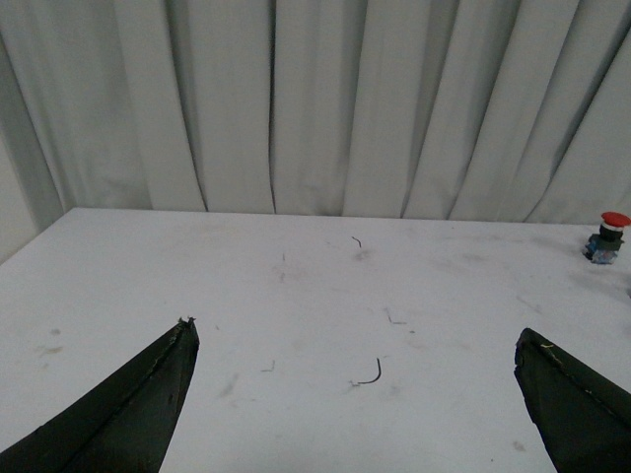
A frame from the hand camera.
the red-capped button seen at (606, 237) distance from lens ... 23.0 in
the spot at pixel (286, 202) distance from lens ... 26.7 in
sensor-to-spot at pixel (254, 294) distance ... 20.0 in
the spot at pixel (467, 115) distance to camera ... 22.9 in
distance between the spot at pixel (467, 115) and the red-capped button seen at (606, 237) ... 11.0 in
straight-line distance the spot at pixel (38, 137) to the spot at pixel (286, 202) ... 15.6 in
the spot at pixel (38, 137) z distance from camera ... 23.7 in
